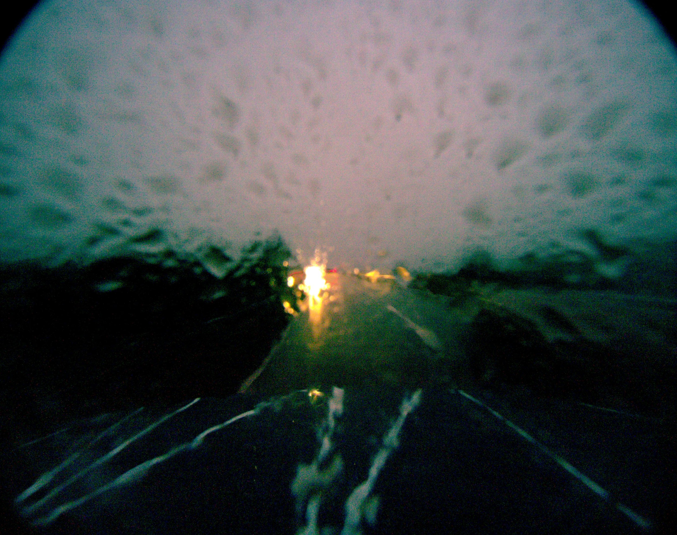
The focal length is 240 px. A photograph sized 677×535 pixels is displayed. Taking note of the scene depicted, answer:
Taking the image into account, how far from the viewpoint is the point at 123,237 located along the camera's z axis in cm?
1223

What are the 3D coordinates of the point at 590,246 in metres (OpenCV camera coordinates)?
(2.85, -0.27, 2.71)

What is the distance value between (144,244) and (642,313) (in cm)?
1688

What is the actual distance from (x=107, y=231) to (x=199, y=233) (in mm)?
5409

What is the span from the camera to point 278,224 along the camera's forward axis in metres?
32.7

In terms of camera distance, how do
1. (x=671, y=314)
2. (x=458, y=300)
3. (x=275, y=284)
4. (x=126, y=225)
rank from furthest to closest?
(x=275, y=284), (x=126, y=225), (x=458, y=300), (x=671, y=314)

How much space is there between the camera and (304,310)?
9860mm

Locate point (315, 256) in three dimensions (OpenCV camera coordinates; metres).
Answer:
(-0.33, -0.19, 3.22)

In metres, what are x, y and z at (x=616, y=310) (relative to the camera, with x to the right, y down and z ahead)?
(2.92, 0.43, 2.51)

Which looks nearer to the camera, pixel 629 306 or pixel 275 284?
pixel 629 306

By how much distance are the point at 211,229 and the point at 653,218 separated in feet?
65.2

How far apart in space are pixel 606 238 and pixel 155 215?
1682 centimetres

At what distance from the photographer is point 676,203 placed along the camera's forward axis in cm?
189

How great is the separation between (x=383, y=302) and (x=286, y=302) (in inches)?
186

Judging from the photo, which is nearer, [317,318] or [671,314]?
[671,314]

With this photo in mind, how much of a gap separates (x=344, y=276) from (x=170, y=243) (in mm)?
33955

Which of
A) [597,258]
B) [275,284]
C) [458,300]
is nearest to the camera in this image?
[597,258]

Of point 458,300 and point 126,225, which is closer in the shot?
point 458,300

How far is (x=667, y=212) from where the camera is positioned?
203 cm

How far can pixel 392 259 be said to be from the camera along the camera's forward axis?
112 inches

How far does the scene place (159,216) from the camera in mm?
13055

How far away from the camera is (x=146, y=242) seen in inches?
507

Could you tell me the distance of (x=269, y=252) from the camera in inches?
1038
